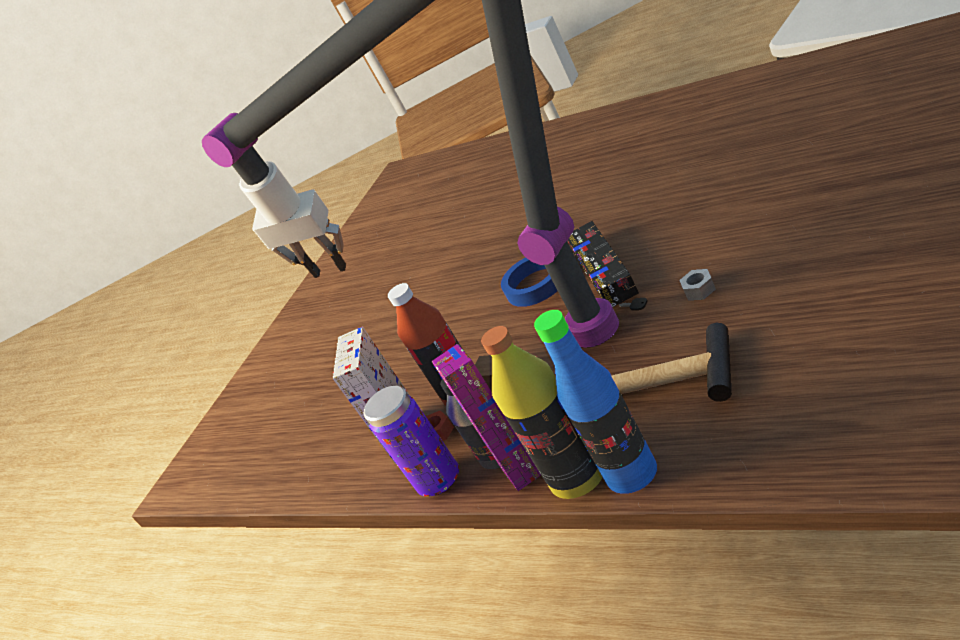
The z-distance from the camera to the bottle @ (539, 416) is 100.2 centimeters.
The camera sees the box @ (602, 264) at a depth of 134.4 centimeters.
The camera is separated from the nut @ (697, 284) by 123.4 centimeters.
The spot at pixel (676, 357) sits 117.5 centimeters from the camera.
Ranking the spot at pixel (341, 49) and the spot at pixel (285, 334) by depth, the farther comes out as the spot at pixel (285, 334).
Between the bottle @ (539, 416) and the nut @ (697, 284), the distance is 35.2 centimeters.
Measured point to point, the spot at pixel (438, 472) and the box @ (602, 264) are 39.2 centimeters apart.
